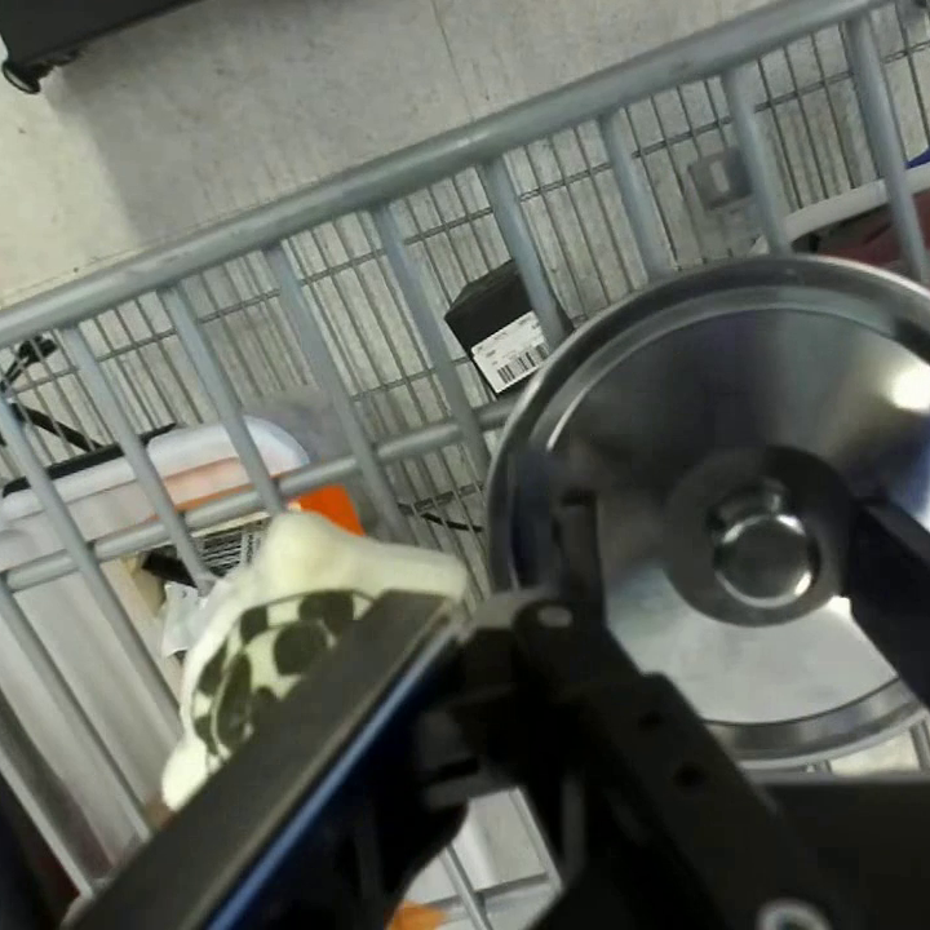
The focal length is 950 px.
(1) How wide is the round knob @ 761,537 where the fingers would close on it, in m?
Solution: Best guess: 0.017 m.
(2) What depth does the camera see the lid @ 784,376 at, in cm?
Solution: Depth: 16.1 cm.
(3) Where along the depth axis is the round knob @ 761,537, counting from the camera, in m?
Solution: I'd estimate 0.161 m.
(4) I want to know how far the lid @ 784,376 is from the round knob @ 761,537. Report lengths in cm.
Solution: Looks like 2.8 cm.
